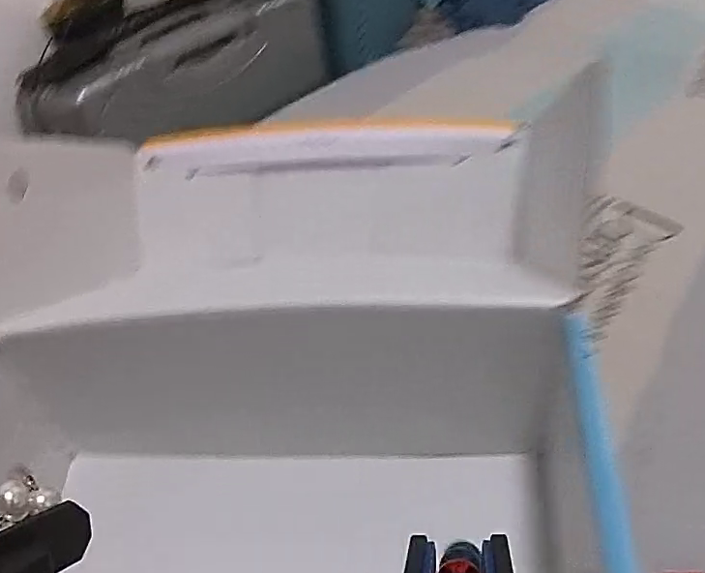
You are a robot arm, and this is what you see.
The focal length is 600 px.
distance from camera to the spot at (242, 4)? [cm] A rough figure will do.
87 cm

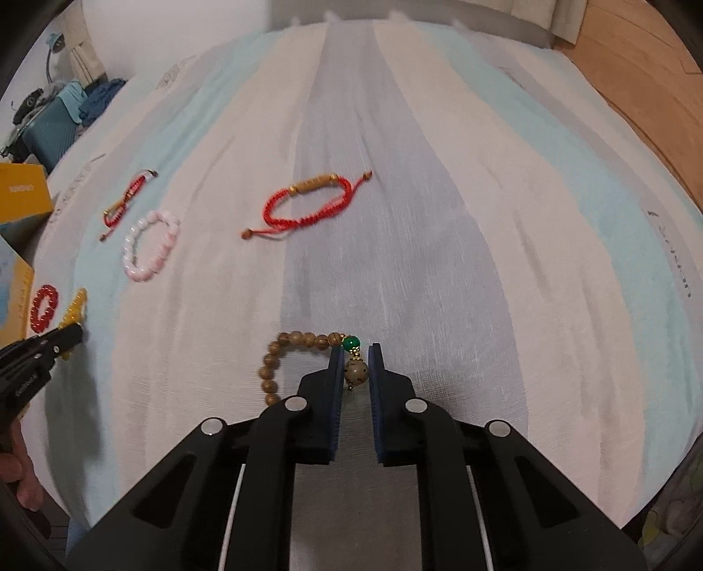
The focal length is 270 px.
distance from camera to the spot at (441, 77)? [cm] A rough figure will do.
38 cm

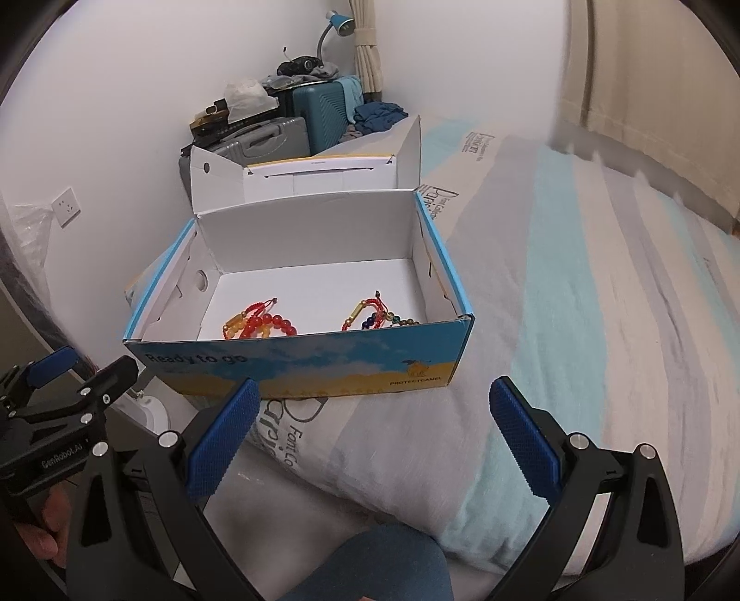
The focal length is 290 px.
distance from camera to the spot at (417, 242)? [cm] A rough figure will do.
39 cm

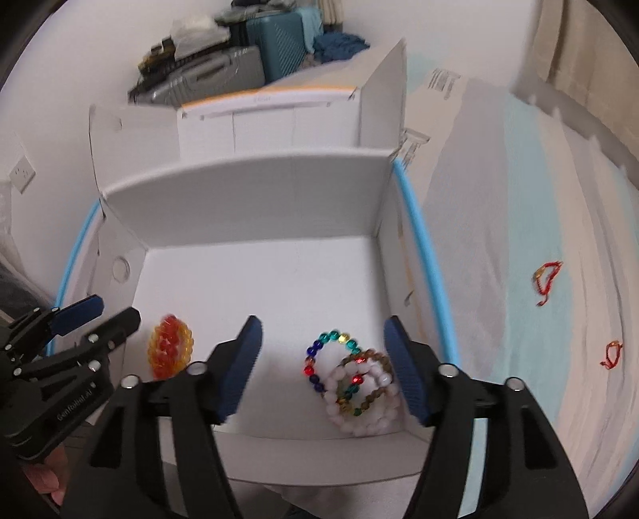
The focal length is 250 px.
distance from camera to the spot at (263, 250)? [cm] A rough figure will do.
29 cm

